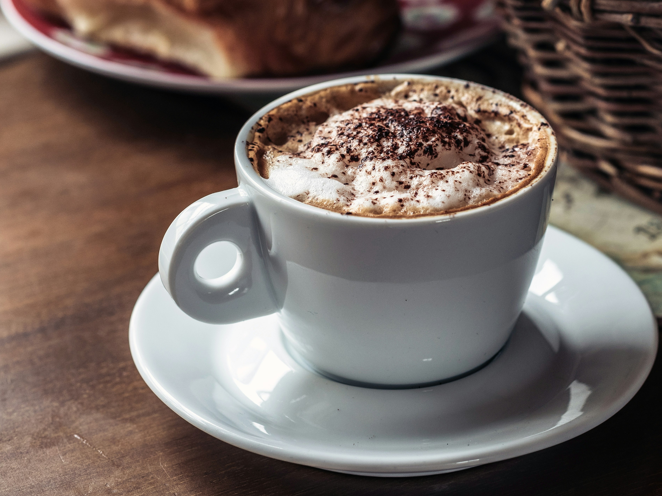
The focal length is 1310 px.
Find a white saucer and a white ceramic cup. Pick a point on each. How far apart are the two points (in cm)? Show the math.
White saucer: at (412, 424), depth ~ 34.6 cm
White ceramic cup: at (365, 272), depth ~ 33.6 cm
Offset in the image plane ~ 4.3 cm
Depth offset = 34.6 - 33.6 = 1.0 cm
Total distance = sqrt(offset in the image plane**2 + depth offset**2) = sqrt(4.3**2 + 1.0**2) = 4.4 cm
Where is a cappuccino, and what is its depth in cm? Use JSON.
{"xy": [401, 147], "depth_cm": 35.6}
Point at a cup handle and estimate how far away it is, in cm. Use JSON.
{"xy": [233, 284], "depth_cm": 35.7}
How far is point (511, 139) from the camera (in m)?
0.379
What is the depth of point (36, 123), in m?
0.534
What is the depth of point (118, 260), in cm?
43.9
